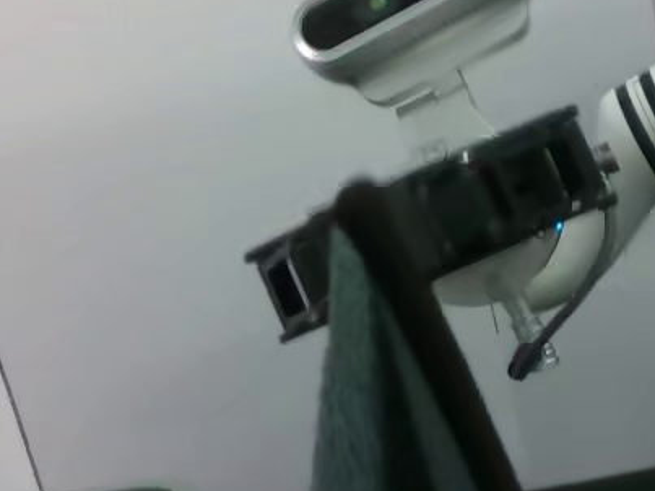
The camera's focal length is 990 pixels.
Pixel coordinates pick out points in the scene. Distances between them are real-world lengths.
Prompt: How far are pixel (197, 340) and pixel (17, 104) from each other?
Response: About 8.8 inches, straight-line.

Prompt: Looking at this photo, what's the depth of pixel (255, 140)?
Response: Close to 29.8 inches.

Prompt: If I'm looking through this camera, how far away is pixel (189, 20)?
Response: About 29.2 inches from the camera.

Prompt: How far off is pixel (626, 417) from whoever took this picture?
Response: Roughly 33.2 inches from the viewpoint.

